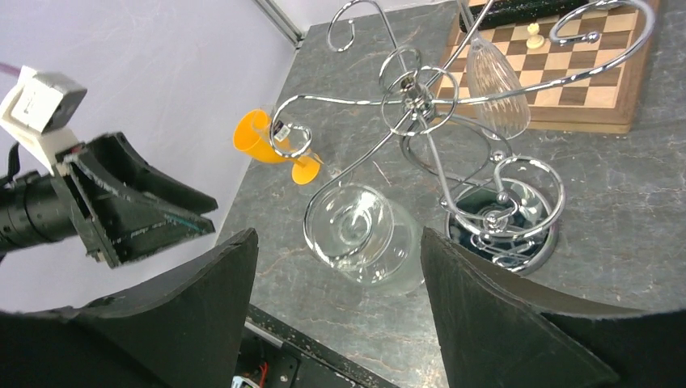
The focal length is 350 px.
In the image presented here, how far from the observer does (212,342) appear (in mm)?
97

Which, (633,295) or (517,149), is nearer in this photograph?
(633,295)

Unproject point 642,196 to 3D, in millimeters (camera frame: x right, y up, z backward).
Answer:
(366, -1, -420)

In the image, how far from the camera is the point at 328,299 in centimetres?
59.9

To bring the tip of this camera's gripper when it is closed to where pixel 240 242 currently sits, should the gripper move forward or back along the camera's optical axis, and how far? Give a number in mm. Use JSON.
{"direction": "back", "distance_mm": 25}

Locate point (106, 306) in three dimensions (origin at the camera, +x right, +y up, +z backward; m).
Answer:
(-0.048, -0.023, -0.070)

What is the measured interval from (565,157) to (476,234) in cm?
16.2

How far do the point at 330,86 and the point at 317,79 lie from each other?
0.187 feet

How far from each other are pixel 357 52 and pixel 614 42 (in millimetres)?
482

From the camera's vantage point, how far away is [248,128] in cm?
65.0

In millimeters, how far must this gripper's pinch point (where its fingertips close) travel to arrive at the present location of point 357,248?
66

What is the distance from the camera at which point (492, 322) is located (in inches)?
3.11

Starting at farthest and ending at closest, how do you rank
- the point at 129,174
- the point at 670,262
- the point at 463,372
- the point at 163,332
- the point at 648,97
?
the point at 648,97 → the point at 670,262 → the point at 129,174 → the point at 463,372 → the point at 163,332

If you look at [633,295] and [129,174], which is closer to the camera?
[129,174]

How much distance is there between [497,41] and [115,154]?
0.58m

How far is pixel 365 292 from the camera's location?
567 millimetres

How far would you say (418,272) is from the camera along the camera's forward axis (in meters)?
0.27

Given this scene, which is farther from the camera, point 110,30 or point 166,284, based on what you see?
point 110,30

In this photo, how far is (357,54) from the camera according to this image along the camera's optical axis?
2.604 feet

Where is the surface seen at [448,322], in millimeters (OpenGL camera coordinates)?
(34, -41, -112)

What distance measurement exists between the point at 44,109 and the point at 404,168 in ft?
1.60

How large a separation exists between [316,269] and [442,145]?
311 millimetres

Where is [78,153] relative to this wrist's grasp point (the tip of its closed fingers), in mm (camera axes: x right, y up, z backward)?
(-205, 50, -122)

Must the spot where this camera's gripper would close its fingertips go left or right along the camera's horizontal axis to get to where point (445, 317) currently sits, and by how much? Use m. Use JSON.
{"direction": "right", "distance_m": 0.035}

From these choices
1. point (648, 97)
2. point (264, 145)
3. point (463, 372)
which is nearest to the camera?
point (463, 372)

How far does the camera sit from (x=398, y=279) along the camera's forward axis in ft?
0.84

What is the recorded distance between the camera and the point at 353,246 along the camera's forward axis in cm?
21.8
